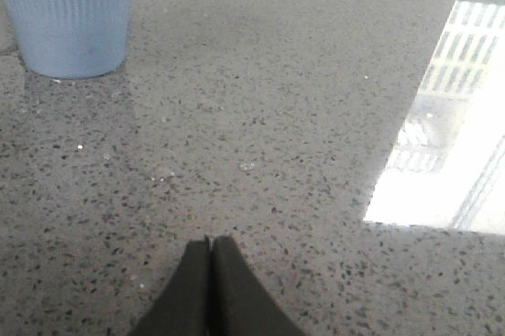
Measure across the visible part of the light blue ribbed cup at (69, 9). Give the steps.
Physical size ≈ 6.1 cm
Endpoints: (6, 9), (129, 9)
Size in the image = 129 − 6 = 123 px
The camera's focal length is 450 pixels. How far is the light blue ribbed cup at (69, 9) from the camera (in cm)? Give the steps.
Distance = focal length × physical size ÷ size in the image = 450 × 6.1 ÷ 123 = 22.3 cm
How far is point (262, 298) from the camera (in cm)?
8.4
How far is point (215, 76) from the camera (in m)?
0.27
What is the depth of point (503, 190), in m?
0.22
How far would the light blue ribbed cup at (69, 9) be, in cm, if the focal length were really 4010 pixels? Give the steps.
Distance = focal length × physical size ÷ size in the image = 4010 × 6.1 ÷ 123 = 198.9 cm
